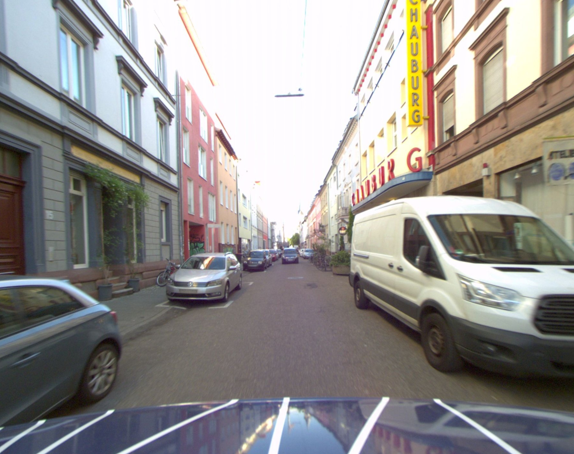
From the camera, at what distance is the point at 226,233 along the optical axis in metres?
25.7

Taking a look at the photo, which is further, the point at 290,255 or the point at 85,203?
the point at 290,255

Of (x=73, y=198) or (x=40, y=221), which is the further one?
(x=73, y=198)

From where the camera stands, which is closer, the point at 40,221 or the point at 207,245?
the point at 40,221

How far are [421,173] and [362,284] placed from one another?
309 inches

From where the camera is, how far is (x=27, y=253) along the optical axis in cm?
653

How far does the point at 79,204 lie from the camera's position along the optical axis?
8603mm

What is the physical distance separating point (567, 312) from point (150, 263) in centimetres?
1238

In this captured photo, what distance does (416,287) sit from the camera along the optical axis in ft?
13.2

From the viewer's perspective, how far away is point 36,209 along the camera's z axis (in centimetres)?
676

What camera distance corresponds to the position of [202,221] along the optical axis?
1929 centimetres

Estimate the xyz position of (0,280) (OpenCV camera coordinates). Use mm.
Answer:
(-6016, 1142, 6100)

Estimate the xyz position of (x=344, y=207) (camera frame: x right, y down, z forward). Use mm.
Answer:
(5924, -1898, 30125)

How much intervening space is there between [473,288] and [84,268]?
967 centimetres

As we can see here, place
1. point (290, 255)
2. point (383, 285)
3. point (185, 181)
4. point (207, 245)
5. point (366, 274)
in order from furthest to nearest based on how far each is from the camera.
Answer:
point (290, 255)
point (207, 245)
point (185, 181)
point (366, 274)
point (383, 285)

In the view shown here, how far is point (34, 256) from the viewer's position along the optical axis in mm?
6621

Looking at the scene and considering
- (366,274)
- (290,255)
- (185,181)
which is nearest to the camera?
(366,274)

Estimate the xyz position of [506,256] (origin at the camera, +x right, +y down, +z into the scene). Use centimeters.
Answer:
(361, 50, 478)

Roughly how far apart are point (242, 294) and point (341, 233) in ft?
69.3

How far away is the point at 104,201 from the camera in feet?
33.3

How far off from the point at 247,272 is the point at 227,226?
281 inches

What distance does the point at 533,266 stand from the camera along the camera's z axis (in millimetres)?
3558

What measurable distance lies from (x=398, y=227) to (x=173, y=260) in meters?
12.1
